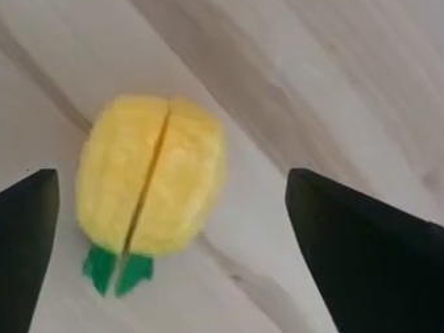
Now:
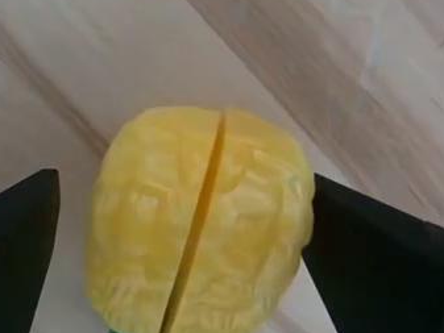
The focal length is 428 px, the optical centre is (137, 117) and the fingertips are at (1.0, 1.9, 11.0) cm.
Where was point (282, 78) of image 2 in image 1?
[211, 74]
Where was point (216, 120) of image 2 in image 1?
[165, 106]
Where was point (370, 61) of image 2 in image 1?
[278, 64]
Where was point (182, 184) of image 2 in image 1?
[143, 147]
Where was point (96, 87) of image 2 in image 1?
[75, 76]
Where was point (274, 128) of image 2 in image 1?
[204, 111]
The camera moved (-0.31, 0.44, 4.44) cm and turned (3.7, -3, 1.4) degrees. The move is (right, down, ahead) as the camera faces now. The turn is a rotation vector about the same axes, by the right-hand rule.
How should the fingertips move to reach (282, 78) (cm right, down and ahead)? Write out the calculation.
In image 1: (211, 74)
Lens distortion: small
Without the rotation = (211, 74) rotated by (-3.7, 3, -1.4) degrees = (233, 99)
Parallax in x = 233 - 282 = -49 px
Pixels from centre = 233 - 137 = 96 px
Depth = (focal length * move right - pixels from centre * move ahead) / parallax = (428 * (-0.31) - 96 * 4.44) / (-49) = (-132.68 - 426.24) / (-49) = -558.92 / (-49) = 11.4 cm
Right of the camera = (x - centre x) * depth / focal length = (282 - 137) * 11.4 / 428 = 3.9 cm
Down from the camera = (y - centre y) * depth / focal length = (78 - 117) * 11.4 / 428 = -1.0 cm
Offset = (right, down, depth) - fingertips = (3.9, -1.0, 11.4) - (1.0, 1.9, 11.0) = (2.9, -2.9, 0.4) cm
Would closing now pinch that exact spot? no
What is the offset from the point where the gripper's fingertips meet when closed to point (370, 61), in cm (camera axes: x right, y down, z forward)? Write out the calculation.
In image 1: (278, 64)
Lens distortion: small
Without the rotation = (278, 64) rotated by (-3.7, 3, -1.4) degrees = (301, 87)
Parallax in x = 301 - 370 = -69 px
Pixels from centre = 301 - 137 = 164 px
Depth = (focal length * move right - pixels from centre * move ahead) / parallax = (428 * (-0.31) - 164 * 4.44) / (-69) = (-132.68 - 728.16) / (-69) = -860.84 / (-69) = 12.5 cm
Right of the camera = (x - centre x) * depth / focal length = (370 - 137) * 12.5 / 428 = 6.8 cm
Down from the camera = (y - centre y) * depth / focal length = (61 - 117) * 12.5 / 428 = -1.6 cm
Offset = (right, down, depth) - fingertips = (6.8, -1.6, 12.5) - (1.0, 1.9, 11.0) = (5.8, -3.5, 1.5) cm
Would closing now pinch that exact spot? no
